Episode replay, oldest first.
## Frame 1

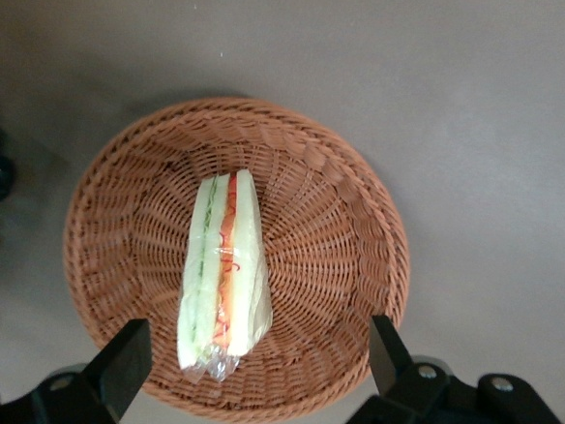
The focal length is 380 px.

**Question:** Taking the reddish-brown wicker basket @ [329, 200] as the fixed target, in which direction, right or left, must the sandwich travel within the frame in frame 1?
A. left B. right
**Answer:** B. right

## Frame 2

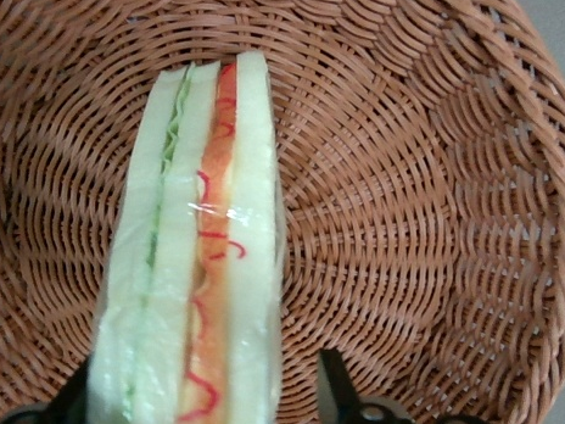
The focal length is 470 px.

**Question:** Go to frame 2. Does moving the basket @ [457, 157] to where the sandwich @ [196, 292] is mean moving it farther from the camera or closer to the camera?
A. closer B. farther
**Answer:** A. closer

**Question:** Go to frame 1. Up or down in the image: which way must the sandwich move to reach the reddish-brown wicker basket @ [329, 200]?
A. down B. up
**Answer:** B. up

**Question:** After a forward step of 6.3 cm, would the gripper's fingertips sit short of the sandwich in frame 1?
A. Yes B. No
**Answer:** A. Yes

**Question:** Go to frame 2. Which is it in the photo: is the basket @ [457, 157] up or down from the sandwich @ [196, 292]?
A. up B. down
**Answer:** A. up

